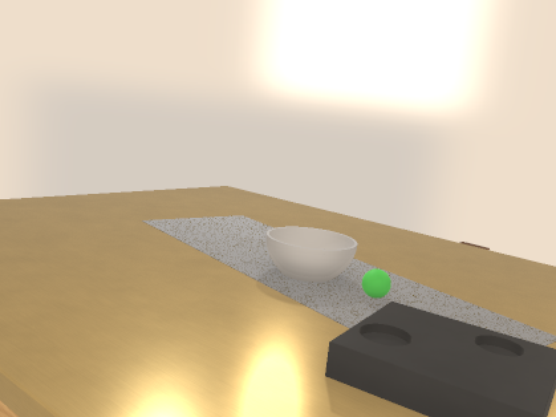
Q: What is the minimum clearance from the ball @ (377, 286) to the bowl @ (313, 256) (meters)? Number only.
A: 0.036
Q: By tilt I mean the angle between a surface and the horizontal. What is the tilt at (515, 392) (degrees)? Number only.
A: 0
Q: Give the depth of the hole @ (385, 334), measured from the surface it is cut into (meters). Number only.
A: 0.009
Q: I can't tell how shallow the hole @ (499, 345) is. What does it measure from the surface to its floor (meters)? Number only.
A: 0.011
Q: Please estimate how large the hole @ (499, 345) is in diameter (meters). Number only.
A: 0.048
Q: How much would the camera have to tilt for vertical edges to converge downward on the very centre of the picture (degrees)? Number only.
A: 79
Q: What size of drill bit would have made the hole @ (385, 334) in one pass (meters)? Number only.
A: 0.053
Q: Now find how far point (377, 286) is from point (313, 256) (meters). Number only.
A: 0.095
